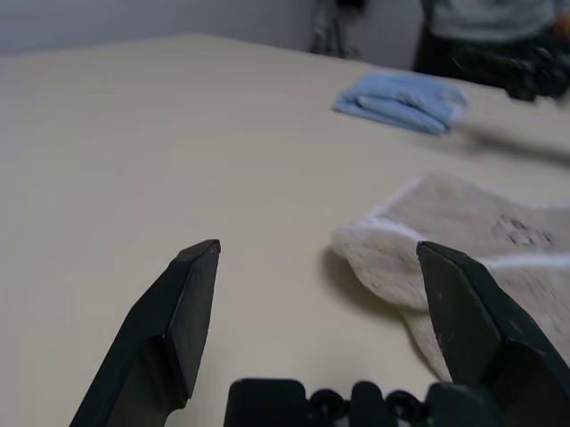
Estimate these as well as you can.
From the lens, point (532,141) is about 45.0 cm away.
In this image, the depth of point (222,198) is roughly 32.8 cm.
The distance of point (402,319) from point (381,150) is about 24.5 cm.
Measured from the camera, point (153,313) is 7.9 cm away.
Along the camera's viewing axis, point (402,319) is 21.9 cm out.
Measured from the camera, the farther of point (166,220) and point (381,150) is point (381,150).
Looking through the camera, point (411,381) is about 19.0 cm away.
